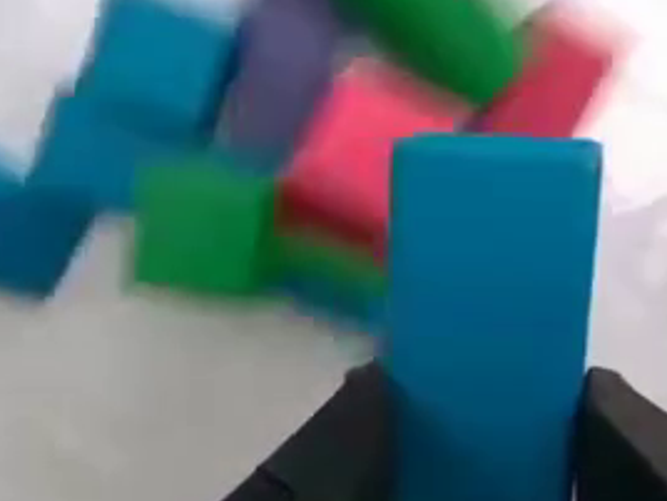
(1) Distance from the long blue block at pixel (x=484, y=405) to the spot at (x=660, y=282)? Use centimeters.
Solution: 15.4cm
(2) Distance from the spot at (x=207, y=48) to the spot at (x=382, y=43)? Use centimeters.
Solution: 4.2cm
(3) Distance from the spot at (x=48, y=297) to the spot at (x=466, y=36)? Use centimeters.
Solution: 13.5cm
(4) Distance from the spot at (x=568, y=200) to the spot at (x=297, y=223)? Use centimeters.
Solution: 10.9cm
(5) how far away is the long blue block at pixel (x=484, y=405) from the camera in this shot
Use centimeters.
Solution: 9.2cm
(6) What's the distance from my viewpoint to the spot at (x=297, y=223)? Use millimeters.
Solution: 188mm
